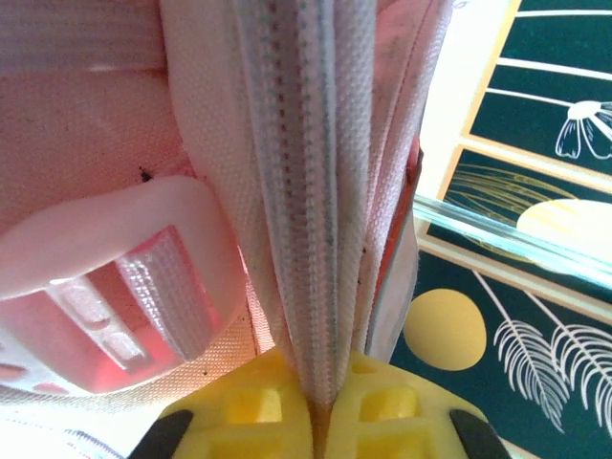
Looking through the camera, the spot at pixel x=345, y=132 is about 6.0 cm away.
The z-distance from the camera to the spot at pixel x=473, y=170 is 76.6 cm.
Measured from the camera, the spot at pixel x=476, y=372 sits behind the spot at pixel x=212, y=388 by 72.4 cm.
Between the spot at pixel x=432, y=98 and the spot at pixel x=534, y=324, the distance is 54.3 cm.
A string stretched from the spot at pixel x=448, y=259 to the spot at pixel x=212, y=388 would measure 90.2 cm.
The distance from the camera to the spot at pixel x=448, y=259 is 89.7 cm.
